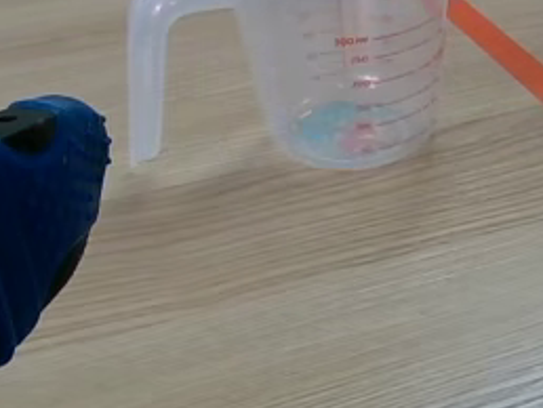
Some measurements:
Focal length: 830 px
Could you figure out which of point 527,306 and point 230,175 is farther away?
point 230,175

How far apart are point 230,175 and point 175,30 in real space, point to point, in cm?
16.3

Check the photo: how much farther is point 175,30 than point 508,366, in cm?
23.5

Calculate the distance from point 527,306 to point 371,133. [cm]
10.0

